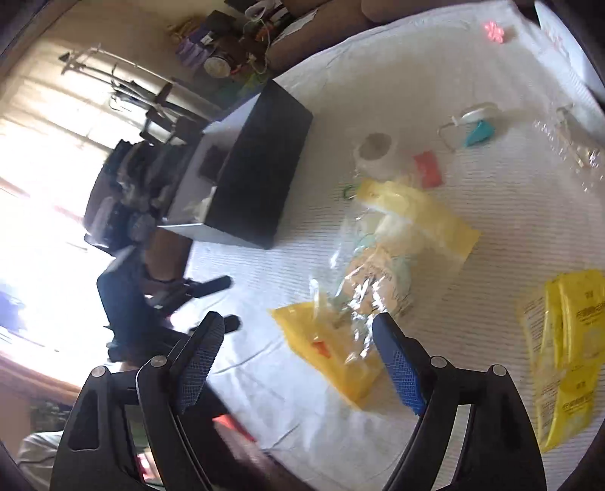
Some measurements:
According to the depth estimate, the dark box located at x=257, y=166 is 32.8 cm from the camera.
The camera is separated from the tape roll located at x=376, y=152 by 24.4 cm.
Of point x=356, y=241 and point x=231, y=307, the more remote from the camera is point x=231, y=307.
